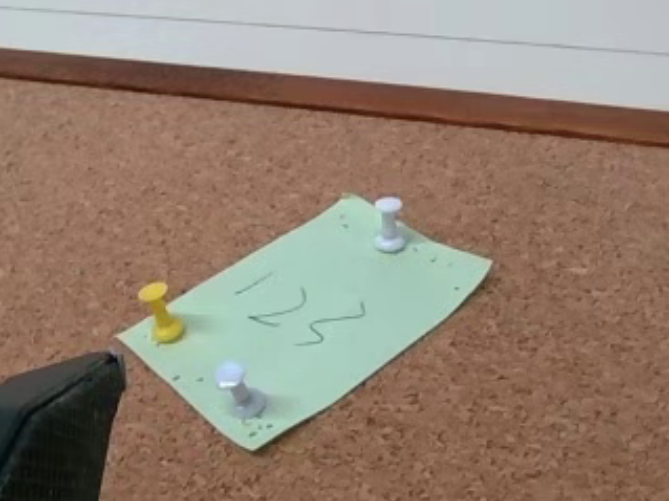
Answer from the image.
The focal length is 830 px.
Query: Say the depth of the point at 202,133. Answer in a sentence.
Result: From the viewpoint of this photo, the point at 202,133 is 25.2cm away.
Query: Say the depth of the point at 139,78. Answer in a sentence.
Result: From the viewpoint of this photo, the point at 139,78 is 27.7cm away.
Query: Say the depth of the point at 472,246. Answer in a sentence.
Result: From the viewpoint of this photo, the point at 472,246 is 20.6cm away.
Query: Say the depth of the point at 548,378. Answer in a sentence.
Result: From the viewpoint of this photo, the point at 548,378 is 17.0cm away.
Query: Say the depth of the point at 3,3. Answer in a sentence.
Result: From the viewpoint of this photo, the point at 3,3 is 36.9cm away.
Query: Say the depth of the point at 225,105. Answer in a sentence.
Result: From the viewpoint of this photo, the point at 225,105 is 26.5cm away.
